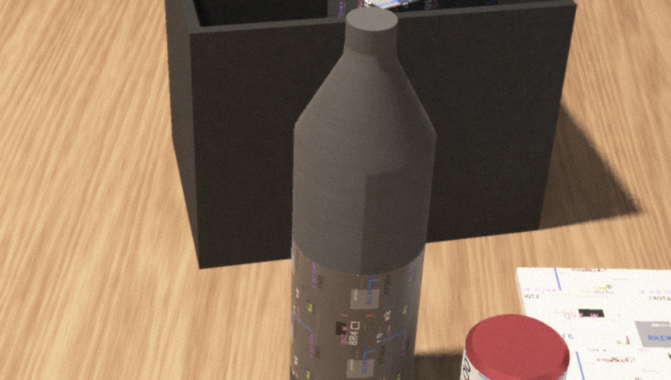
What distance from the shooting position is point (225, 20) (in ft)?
3.49

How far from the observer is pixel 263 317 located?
93.1cm

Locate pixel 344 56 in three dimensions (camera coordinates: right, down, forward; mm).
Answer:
(5, -78, 690)

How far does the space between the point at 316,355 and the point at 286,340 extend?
12.7cm

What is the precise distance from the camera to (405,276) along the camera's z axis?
75.1cm

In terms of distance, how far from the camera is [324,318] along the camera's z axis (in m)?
0.76

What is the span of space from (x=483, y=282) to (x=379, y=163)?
0.32m

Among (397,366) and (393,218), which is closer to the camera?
(393,218)

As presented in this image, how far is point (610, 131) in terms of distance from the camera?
1.17 metres

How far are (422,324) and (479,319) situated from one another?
0.156ft

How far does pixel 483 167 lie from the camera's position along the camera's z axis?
0.98 metres

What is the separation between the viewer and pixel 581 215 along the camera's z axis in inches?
41.60

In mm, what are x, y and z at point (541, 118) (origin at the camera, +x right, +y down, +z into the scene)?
(169, -59, 965)

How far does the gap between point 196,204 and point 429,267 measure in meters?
0.20

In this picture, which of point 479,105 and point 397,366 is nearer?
point 397,366

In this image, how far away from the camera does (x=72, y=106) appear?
46.30 inches

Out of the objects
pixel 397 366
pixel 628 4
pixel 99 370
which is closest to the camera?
pixel 397 366

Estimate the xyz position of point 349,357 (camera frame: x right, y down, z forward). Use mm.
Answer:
(9, 111, 777)

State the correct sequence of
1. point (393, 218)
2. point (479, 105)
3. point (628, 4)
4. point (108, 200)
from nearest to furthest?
1. point (393, 218)
2. point (479, 105)
3. point (108, 200)
4. point (628, 4)

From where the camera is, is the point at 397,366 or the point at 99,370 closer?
the point at 397,366

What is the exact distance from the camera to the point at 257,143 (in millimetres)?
917

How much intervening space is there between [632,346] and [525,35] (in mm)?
254

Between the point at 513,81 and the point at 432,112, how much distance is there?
0.229ft
